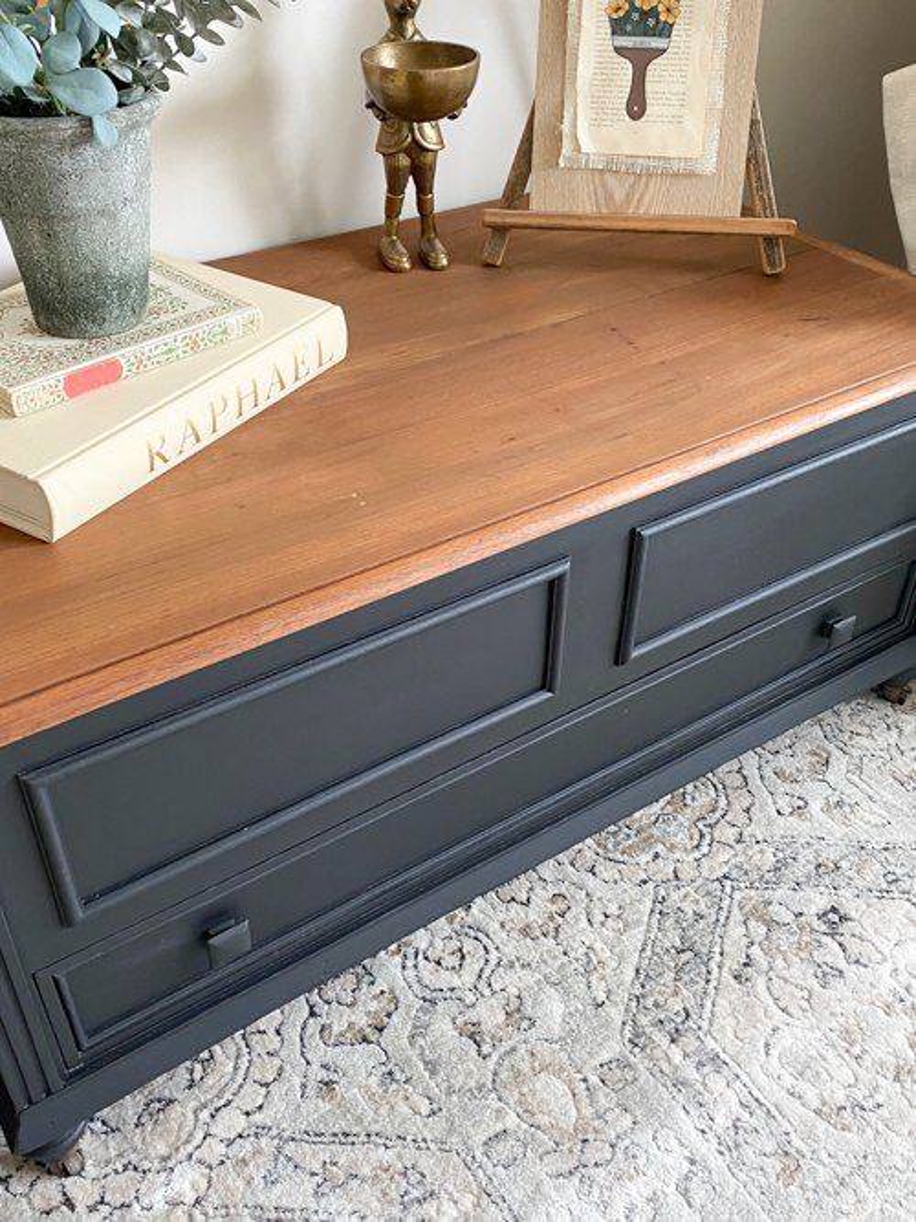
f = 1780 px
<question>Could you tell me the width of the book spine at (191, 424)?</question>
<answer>4 cm</answer>
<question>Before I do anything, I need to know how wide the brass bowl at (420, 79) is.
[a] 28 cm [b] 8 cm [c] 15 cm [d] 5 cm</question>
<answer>b</answer>
